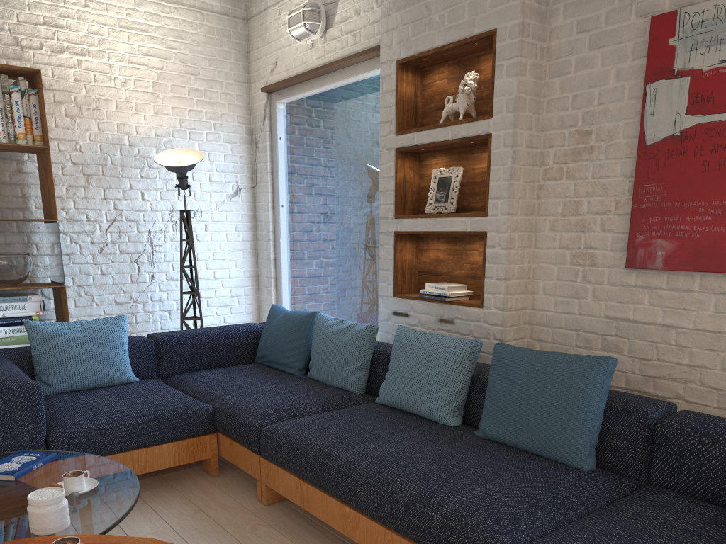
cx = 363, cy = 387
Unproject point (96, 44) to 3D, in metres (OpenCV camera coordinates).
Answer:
(-1.78, -2.29, 4.12)

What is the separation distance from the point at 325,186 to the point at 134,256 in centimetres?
149

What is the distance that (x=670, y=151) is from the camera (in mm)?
2387

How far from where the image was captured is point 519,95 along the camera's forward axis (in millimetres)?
2734

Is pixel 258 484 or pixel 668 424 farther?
pixel 258 484

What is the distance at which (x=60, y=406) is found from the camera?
3.07 metres

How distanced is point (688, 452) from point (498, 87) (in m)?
1.80

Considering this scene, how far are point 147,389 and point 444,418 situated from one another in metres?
1.69

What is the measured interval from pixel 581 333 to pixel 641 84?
1039mm

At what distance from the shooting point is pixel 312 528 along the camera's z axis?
8.89 ft

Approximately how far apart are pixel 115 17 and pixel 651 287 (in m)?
3.88

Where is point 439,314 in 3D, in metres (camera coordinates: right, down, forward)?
(0.41, -0.39, 3.31)

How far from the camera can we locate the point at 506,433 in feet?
8.04

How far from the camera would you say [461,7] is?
289 cm

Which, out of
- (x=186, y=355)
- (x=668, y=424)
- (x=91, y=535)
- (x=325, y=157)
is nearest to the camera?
(x=91, y=535)

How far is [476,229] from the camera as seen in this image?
3025mm

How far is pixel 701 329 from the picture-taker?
243cm

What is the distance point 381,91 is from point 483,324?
1.45m

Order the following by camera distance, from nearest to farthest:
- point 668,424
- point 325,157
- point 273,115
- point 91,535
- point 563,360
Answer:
point 91,535, point 668,424, point 563,360, point 325,157, point 273,115

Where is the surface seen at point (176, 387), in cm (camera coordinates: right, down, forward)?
(-109, 0, 362)

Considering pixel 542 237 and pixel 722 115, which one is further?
pixel 542 237

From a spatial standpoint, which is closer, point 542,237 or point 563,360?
point 563,360

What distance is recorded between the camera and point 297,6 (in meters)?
4.19
